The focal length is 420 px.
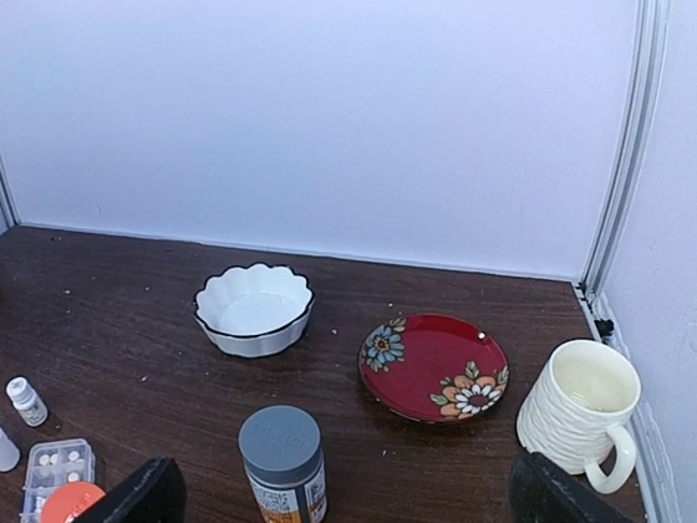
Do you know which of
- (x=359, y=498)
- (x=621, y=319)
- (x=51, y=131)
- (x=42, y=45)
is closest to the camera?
(x=359, y=498)

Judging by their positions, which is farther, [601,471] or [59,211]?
[59,211]

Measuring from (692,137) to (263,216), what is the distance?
1.999ft

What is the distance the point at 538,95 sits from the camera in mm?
492

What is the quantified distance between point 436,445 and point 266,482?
18.1 cm

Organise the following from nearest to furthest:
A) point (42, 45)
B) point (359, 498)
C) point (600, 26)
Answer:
point (359, 498)
point (600, 26)
point (42, 45)

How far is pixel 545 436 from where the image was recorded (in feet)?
1.034

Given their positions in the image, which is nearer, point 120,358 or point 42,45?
point 120,358

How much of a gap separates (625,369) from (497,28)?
42.3cm

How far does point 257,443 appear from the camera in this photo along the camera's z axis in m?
0.240

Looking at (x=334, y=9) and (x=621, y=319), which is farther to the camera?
(x=621, y=319)

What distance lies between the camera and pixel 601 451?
11.66 inches

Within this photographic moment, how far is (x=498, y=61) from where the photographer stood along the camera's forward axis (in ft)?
1.579

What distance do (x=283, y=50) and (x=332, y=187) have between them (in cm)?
21.1

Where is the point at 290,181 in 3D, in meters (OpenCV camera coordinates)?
(-0.086, -0.119, 0.618)

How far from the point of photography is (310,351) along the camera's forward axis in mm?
464

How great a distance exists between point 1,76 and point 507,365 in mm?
1014

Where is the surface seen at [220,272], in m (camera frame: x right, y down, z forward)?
(-0.186, 0.016, 0.599)

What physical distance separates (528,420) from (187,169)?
592mm

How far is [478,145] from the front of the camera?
54.2cm

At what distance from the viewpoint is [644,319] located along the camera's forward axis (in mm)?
450

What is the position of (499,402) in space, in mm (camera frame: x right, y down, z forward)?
(155, 144, 397)

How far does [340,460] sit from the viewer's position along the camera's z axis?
0.344 m
